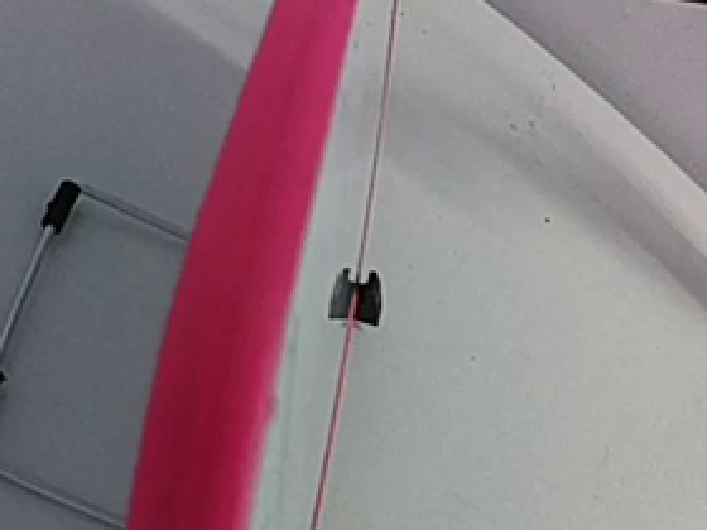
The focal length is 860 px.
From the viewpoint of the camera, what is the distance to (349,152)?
536mm

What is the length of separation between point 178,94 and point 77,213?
11.8 cm

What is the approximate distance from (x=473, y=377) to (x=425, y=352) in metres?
0.033

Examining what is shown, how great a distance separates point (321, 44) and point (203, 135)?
0.429 m

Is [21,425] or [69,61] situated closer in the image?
[21,425]

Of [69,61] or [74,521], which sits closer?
[74,521]

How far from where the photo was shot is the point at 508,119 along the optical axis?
658mm

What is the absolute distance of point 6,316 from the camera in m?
0.357

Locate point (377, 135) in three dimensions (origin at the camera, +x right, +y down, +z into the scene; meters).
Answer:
(0.017, -0.085, 0.560)

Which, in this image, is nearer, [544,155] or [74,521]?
[74,521]

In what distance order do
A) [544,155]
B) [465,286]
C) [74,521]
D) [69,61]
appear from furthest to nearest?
[544,155] > [465,286] > [69,61] > [74,521]

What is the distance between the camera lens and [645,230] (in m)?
0.670

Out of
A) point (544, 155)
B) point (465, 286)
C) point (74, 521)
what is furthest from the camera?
point (544, 155)

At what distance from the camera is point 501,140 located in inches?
24.98

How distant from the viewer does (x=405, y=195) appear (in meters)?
0.538

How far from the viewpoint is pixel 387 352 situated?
1.490 feet

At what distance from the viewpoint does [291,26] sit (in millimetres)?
68

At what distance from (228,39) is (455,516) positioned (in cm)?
33.1

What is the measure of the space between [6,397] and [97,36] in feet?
0.826

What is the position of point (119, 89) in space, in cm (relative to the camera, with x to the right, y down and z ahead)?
(-13.1, -10.2, 47.4)

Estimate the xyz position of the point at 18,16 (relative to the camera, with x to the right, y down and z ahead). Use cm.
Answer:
(-19.4, -15.2, 47.2)

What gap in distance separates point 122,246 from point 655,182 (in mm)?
501

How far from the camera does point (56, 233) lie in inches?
15.57
